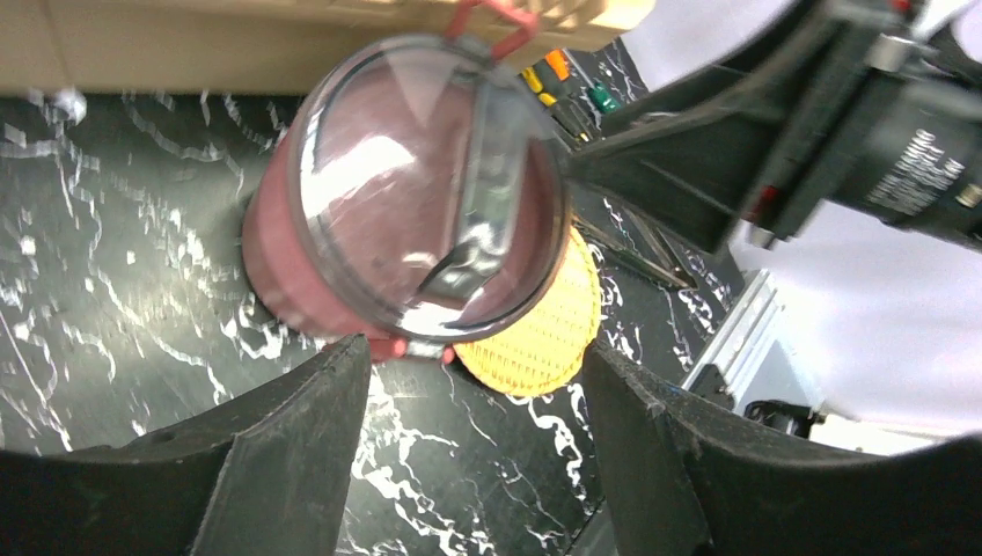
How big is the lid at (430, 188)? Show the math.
Actual size ≈ 13.4 cm
Opposite edges: (430, 36), (430, 338)
Size in pixels = 338 − 36 = 302 px
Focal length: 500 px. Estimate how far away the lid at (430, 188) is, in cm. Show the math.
Depth = focal length × actual size / size in pixels = 500 × 13.4 / 302 = 22.2 cm
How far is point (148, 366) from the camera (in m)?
0.310
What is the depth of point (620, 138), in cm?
22.1
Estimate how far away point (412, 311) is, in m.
0.211
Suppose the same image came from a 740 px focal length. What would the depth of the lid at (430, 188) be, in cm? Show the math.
Depth = focal length × actual size / size in pixels = 740 × 13.4 / 302 = 32.8 cm
